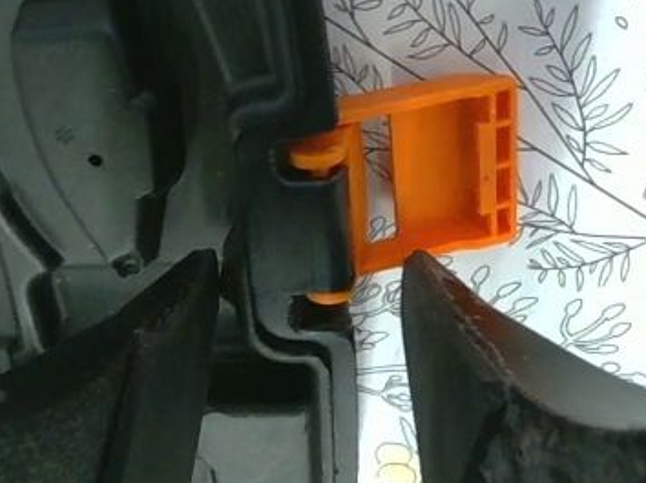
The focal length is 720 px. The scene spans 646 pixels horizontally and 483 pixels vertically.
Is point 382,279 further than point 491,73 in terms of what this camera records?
Yes

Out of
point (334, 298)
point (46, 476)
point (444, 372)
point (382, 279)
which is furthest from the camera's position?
point (382, 279)

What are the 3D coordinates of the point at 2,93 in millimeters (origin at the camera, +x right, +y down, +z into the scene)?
(-65, -30, 142)

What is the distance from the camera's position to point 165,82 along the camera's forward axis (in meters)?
0.134

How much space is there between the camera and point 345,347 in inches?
5.69

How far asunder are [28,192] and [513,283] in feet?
0.364

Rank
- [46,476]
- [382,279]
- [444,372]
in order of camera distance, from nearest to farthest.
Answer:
[46,476], [444,372], [382,279]

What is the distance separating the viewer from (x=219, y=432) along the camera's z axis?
158 mm

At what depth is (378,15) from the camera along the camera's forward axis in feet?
0.465

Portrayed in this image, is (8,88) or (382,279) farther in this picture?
(382,279)

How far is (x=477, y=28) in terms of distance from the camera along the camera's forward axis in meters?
0.142

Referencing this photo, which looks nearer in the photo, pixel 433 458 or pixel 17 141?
pixel 433 458

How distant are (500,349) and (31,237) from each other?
4.29 inches

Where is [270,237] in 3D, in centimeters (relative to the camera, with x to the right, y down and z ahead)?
(-1.0, -0.1, 13.0)

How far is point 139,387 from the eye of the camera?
84 mm

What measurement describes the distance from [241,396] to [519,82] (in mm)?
88

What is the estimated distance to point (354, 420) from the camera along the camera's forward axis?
0.154 metres

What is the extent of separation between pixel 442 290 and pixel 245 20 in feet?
0.180

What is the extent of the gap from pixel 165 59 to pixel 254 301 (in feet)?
0.162

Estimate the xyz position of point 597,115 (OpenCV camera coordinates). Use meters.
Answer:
(0.057, -0.026, 0.148)

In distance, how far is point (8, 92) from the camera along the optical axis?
14.1 cm

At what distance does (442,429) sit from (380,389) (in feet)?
0.297

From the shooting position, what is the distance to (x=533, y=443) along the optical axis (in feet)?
0.196
